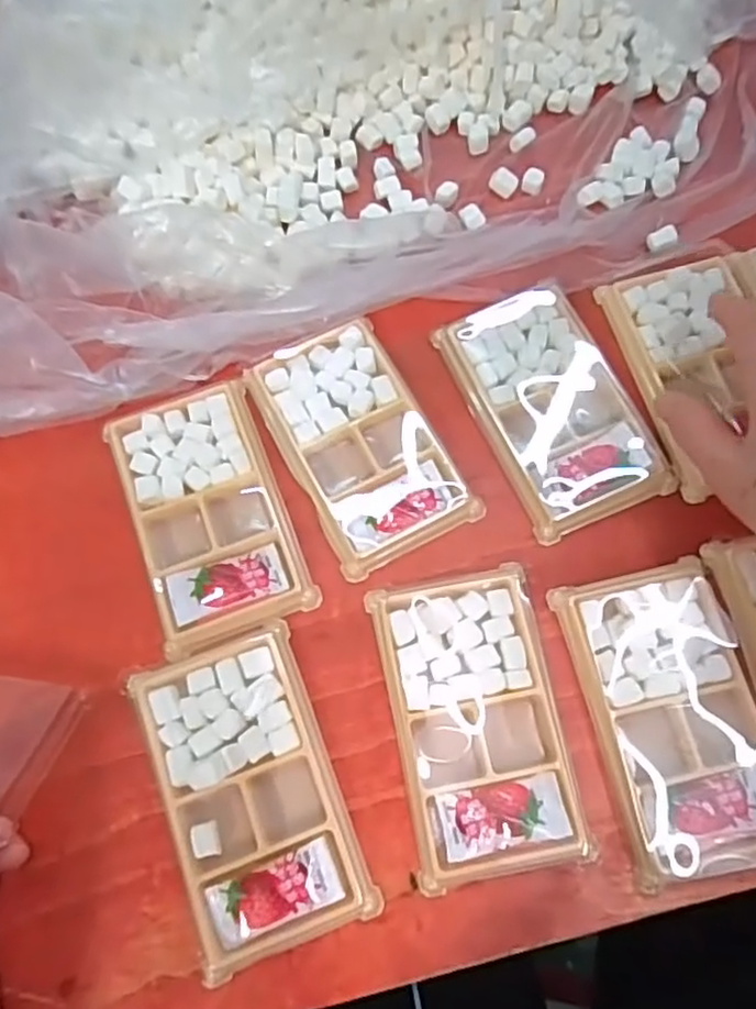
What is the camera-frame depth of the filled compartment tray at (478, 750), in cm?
33.8
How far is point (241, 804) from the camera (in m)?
0.323
